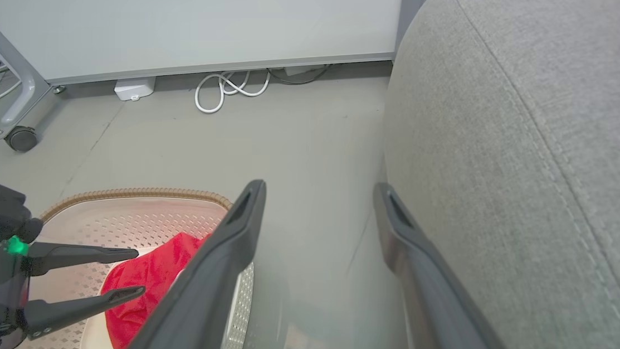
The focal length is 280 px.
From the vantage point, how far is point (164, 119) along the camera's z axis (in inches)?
27.32

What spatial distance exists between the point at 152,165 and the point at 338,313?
0.497 metres

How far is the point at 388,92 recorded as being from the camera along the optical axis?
0.397 metres

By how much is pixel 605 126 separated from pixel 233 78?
2.532 feet

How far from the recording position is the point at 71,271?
0.389 meters

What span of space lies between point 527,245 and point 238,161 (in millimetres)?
538

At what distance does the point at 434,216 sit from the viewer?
0.200 metres

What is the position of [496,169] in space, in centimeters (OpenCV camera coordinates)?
(10.6, -0.3, 14.8)

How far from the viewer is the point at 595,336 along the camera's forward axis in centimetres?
9.0

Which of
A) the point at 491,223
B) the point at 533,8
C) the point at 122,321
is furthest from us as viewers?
the point at 122,321

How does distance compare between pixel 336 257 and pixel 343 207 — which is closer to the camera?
pixel 336 257

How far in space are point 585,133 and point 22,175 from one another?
3.134 feet

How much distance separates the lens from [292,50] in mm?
646

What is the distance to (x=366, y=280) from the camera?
0.420 metres

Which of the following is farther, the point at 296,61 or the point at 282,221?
the point at 296,61

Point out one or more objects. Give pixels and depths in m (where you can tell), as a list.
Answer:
- white adapter (133, 88): 0.742 m
- seat (551, 144): 0.129 m
- caster (19, 139): 0.653 m
- coiled white cable (229, 88)

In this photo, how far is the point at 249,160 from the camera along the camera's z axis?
0.590 metres

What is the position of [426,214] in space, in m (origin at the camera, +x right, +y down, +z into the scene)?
(0.094, 0.033, 0.215)
